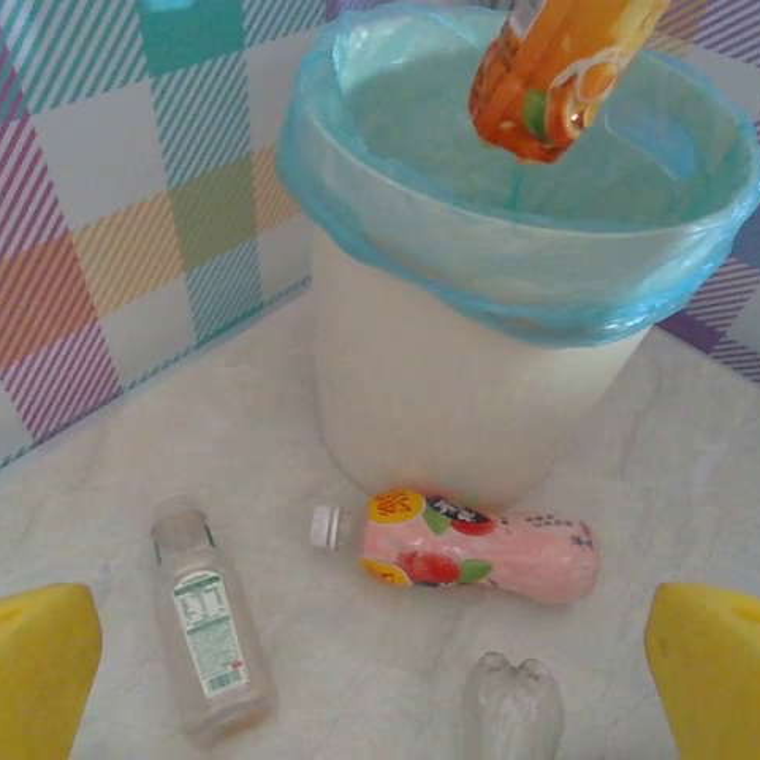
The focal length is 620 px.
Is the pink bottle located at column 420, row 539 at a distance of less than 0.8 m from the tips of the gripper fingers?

yes

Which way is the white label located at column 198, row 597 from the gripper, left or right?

left

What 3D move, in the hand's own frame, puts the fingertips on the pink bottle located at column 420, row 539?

right by 1.4 in; down by 8.4 in; forward by 10.7 in

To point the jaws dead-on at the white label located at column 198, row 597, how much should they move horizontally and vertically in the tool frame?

left by 4.2 in; down by 8.8 in

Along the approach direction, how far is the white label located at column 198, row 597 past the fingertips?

8.9 in

